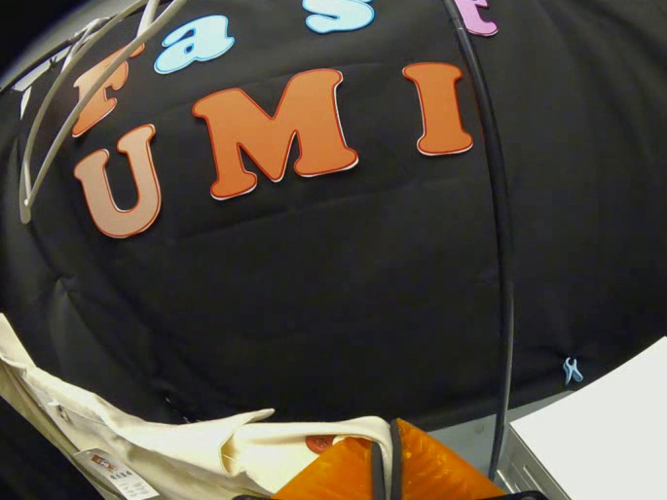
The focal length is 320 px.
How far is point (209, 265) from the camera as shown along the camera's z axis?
2.742 ft

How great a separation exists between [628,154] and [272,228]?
1.231m

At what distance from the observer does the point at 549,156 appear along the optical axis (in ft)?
2.415

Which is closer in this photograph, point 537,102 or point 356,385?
point 537,102

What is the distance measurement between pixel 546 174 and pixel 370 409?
1.127 m

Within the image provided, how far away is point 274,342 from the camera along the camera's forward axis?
36.33 inches

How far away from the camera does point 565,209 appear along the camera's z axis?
0.779 metres

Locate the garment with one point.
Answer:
[166,460]

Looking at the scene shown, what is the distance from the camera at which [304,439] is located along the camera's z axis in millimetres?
120

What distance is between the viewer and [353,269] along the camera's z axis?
0.861m

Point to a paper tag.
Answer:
[118,478]

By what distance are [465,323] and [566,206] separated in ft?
1.829

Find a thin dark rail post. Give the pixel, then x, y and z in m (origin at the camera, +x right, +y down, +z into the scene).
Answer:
[504, 266], at (0.206, 0.018, 0.333)

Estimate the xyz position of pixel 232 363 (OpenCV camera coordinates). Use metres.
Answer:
(-0.356, 0.418, 0.946)

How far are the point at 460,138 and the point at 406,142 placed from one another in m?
0.155

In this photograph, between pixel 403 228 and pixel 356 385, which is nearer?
pixel 403 228

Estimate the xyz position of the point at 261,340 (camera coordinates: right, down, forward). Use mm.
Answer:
(-234, 315, 919)

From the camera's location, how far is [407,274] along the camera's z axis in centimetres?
86.8

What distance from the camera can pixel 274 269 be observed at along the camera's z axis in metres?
0.853

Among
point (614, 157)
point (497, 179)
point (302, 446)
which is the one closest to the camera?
point (302, 446)
